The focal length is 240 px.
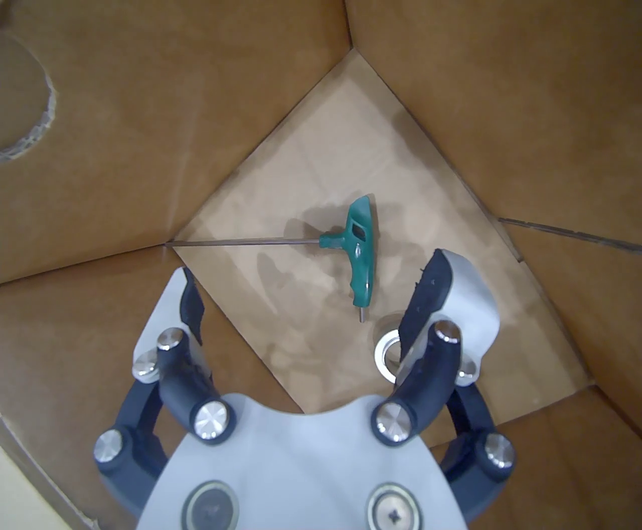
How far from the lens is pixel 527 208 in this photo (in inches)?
4.09

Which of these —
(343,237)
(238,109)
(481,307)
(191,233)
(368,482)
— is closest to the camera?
(368,482)

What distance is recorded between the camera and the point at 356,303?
0.169 meters

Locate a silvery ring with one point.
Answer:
(384, 351)

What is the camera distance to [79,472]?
0.107m

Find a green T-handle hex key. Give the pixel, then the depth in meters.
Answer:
(361, 252), 0.158 meters

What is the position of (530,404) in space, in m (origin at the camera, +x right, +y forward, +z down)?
(0.169, 0.166, 0.117)

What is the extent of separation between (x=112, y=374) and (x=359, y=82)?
9.95 inches

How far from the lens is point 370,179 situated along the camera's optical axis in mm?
162

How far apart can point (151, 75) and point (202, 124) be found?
0.126 feet

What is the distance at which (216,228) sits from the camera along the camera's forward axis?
204mm

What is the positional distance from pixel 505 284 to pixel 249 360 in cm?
22.0

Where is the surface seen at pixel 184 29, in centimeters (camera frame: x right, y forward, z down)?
(-4.7, 8.1, -8.2)

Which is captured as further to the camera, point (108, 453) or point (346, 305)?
point (346, 305)

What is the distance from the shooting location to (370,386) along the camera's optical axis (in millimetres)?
199

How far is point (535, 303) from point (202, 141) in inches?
9.42

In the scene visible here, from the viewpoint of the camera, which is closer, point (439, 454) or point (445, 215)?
point (445, 215)

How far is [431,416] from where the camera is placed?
0.060 m

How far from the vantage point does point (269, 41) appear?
0.109m
